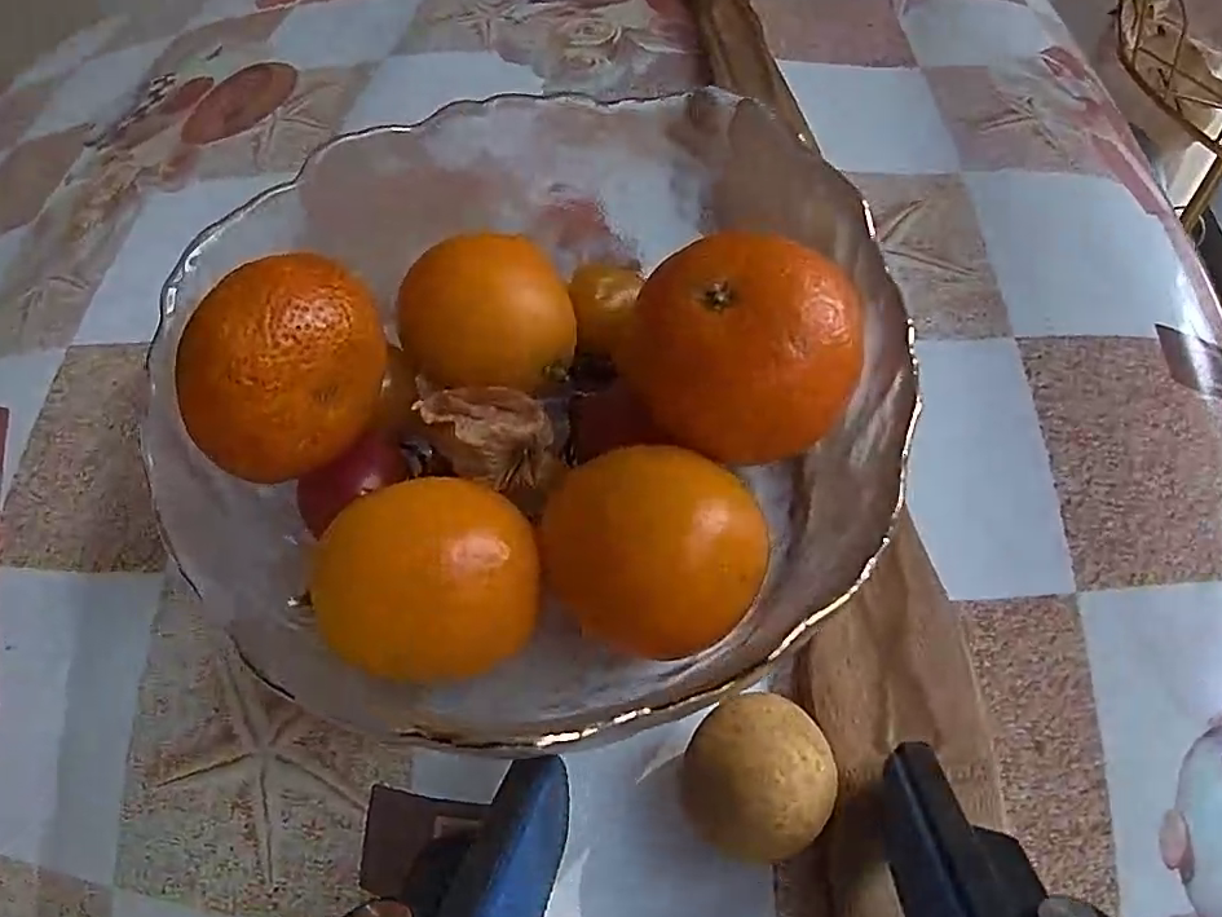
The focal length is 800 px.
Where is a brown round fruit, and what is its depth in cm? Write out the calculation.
Location: (757, 766)
Edges: (718, 849), (801, 710)
Size in the image = √((801 − 718)² + (849 − 710)²) = 162 px
Actual size ≈ 2.5 cm
Depth = focal length × actual size / size in the image = 800 × 2.5 / 162 = 12.3 cm
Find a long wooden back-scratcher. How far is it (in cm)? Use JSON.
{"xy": [886, 673], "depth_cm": 13.5}
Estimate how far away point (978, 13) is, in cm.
25.2
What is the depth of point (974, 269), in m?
0.185
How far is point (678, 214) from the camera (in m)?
0.145
